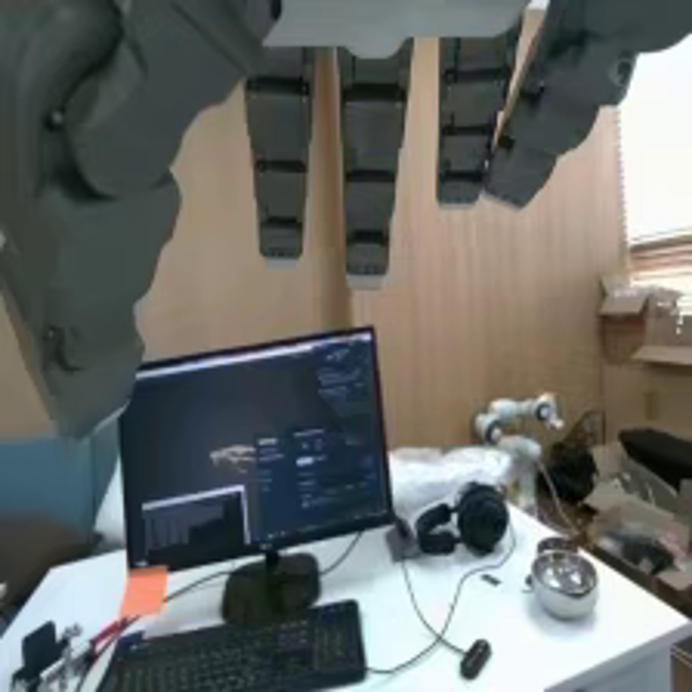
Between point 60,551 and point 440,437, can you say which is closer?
point 60,551

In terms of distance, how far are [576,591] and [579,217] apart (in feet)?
9.738

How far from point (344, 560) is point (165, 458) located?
17.15 inches

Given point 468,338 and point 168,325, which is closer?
point 168,325

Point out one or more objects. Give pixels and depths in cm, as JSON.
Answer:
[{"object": "monitor", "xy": [257, 449], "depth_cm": 89.2}]

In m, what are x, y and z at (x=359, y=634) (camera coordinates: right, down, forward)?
(0.017, 0.385, 0.741)

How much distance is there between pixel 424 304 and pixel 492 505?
5.795 feet

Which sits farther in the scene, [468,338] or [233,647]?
[468,338]

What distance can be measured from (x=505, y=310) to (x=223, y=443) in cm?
244.5

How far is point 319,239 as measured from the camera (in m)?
2.657

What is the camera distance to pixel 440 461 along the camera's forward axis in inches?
42.70

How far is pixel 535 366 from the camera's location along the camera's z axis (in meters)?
3.027

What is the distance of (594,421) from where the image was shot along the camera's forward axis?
324.3 cm

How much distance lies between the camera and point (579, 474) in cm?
297.1

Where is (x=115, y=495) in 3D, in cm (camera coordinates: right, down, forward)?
(-106.7, 51.9, 191.1)

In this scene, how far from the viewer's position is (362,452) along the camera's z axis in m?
0.921

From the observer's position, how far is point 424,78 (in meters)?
2.621

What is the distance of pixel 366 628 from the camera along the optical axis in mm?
775
